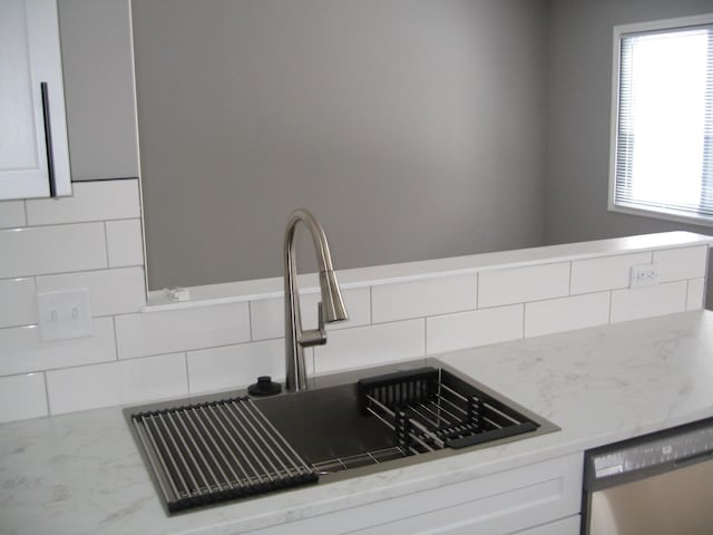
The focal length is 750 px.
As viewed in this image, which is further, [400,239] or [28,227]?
[400,239]

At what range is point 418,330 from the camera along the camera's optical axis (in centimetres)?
195

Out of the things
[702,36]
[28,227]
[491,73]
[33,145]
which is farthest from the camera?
[491,73]

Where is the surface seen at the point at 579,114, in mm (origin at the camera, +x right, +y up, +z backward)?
(1753, 1202, -5855)

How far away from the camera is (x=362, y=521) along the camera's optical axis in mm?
1310

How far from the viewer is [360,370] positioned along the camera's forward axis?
1.86m

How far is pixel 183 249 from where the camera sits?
4.89m

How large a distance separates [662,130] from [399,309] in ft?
13.2

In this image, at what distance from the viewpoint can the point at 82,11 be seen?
1.48m

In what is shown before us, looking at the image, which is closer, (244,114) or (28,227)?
(28,227)

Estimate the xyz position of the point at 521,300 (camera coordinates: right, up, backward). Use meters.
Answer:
(0.46, -0.09, -2.07)

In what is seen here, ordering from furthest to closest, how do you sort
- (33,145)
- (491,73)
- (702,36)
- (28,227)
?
(491,73), (702,36), (28,227), (33,145)

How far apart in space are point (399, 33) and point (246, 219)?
174 cm

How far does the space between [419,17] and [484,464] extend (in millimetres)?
4611

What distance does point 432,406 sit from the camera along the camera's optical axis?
183cm

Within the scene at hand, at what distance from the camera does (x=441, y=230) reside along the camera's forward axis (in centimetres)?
576

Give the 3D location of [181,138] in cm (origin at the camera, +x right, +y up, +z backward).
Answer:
(-113, 83, -479)

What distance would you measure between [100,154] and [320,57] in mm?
3766

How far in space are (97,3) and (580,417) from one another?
51.2 inches

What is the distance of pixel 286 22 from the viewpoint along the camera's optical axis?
4.95m

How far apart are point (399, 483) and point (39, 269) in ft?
2.83

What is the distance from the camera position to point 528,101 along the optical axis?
6.05 metres
